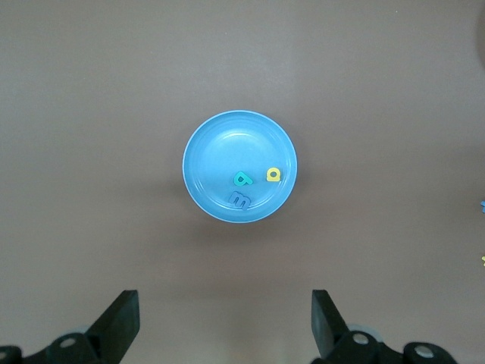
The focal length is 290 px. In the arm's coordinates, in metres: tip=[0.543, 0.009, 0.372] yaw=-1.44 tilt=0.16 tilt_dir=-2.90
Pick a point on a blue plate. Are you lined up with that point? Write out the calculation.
Blue plate: pixel (239, 155)
Spot straight below the gripper: (235, 168)
Gap right in the picture ~ 0.009 m
Gap up in the picture ~ 0.022 m
Picture right, in the arm's axes = (cos(yaw), sin(yaw)) = (cos(-1.44), sin(-1.44)) = (0.130, -0.991)
Picture up, in the arm's axes = (-sin(yaw), cos(yaw)) = (0.991, 0.130)
Move = gap right * picture right + gap up * picture up = 0.009 * (0.130, -0.991) + 0.022 * (0.991, 0.130) = (0.023, -0.006) m
Target = tip + move = (0.543, 0.009) + (0.023, -0.006) = (0.566, 0.003) m
Distance to move = sqrt(0.023**2 + (-0.006)**2) = 0.024 m
Lined up (within 0.02 m)? 0.024 >= 0.02, so no
